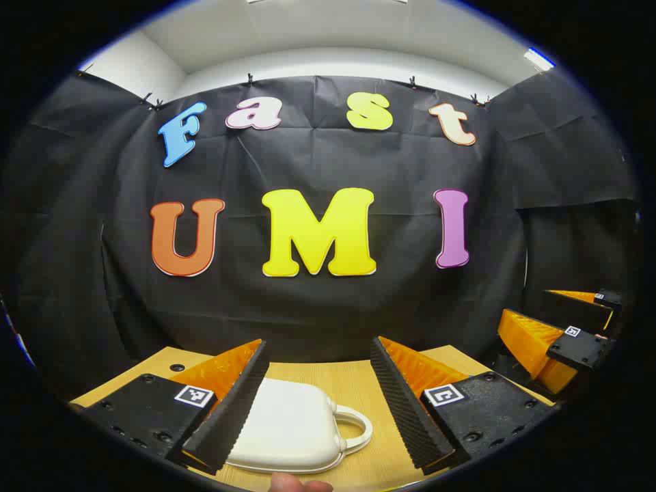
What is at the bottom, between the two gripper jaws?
It is a white case with rounded corners and a handle.
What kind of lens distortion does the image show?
Strong fisheye distortion with dark corners.
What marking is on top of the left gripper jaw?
It has a square black-and-white fiducial marker on it.
Give the 3D distance separating the light wooden tabletop at (361, 390) and the surface at (461, 119). In centimetres, please. Tell me briefly.
That's roughly 125.2 cm.
